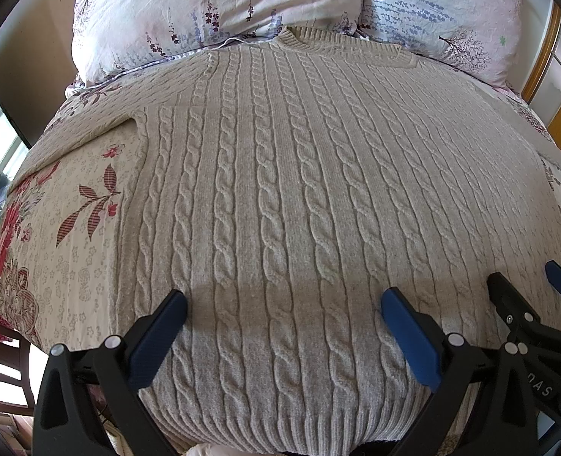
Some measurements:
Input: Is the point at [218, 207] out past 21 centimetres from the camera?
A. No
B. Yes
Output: A
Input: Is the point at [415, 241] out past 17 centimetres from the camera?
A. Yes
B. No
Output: B
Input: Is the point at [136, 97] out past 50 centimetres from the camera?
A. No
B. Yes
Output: A
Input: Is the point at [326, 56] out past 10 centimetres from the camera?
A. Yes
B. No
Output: A
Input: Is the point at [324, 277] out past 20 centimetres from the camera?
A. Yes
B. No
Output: B
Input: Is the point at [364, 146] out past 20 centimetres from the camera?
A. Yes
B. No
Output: B
